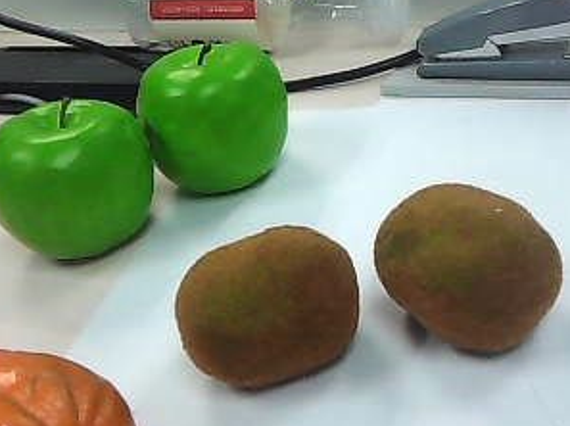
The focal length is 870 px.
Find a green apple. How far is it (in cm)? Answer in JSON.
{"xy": [68, 164], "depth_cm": 40.1}
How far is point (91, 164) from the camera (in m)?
0.405
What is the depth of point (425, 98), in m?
0.521
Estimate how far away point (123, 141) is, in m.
0.418
